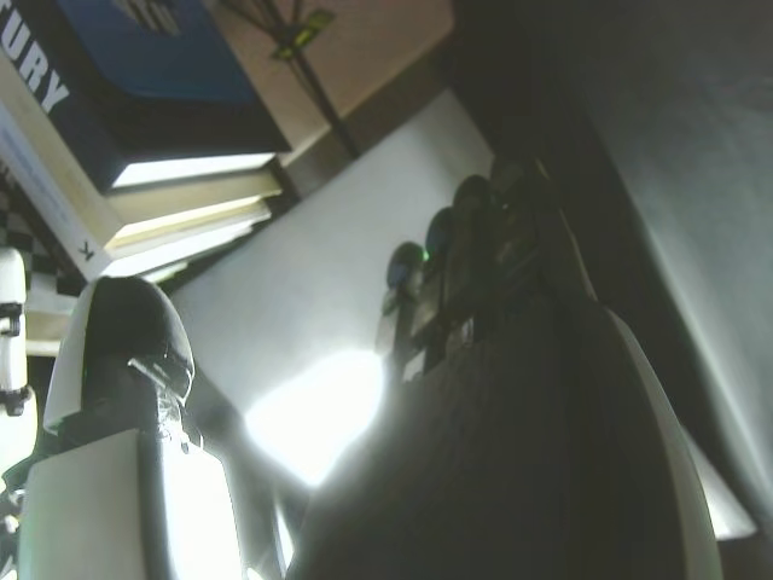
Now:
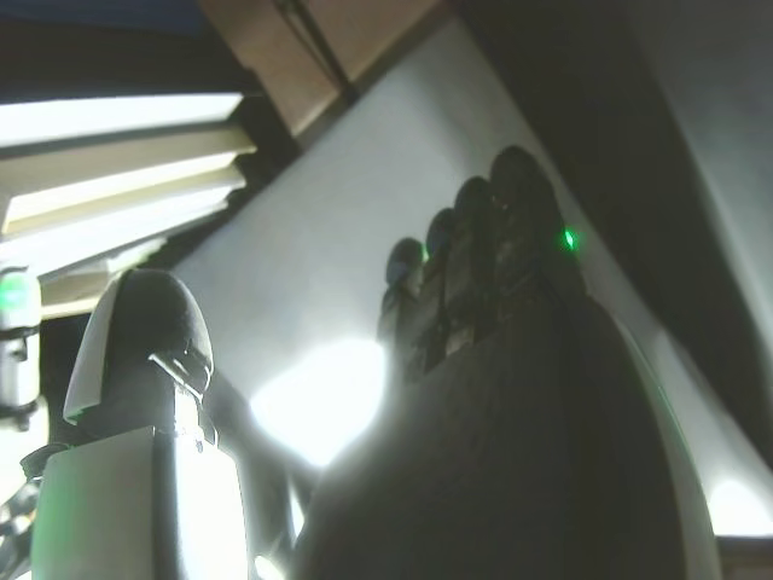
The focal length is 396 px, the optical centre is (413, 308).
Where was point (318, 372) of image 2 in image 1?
[316, 384]
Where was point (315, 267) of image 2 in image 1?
[320, 285]
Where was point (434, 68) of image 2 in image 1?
[429, 122]
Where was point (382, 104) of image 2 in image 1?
[386, 149]
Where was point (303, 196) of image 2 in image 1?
[313, 222]
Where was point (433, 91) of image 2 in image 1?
[428, 139]
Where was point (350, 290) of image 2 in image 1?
[351, 305]
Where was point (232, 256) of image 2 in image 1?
[242, 276]
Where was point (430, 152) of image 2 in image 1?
[425, 188]
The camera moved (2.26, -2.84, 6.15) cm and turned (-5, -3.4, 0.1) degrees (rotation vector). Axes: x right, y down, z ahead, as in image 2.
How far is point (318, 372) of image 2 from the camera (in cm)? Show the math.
Match in image 1: (316, 384)
Lens distortion: small
Corrected for the turn = (316, 384) rotated by (5, 3.4, -0.1) degrees = (342, 348)
Parallax in x = 342 - 318 = 24 px
Pixels from centre = 342 - 413 = -71 px
Depth = (focal length * move right - pixels from centre * move ahead) / parallax = (396 * 2.26 - (-71) * 6.15) / 24 = (894.96 - (-436.65)) / 24 = 1331.61 / 24 = 55.5 cm
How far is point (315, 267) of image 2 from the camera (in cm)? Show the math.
Match in image 1: (320, 285)
Lens distortion: small
Corrected for the turn = (320, 285) rotated by (5, 3.4, -0.1) degrees = (344, 251)
Parallax in x = 344 - 315 = 29 px
Pixels from centre = 344 - 413 = -69 px
Depth = (focal length * move right - pixels from centre * move ahead) / parallax = (396 * 2.26 - (-69) * 6.15) / 29 = (894.96 - (-424.35)) / 29 = 1319.31 / 29 = 45.5 cm
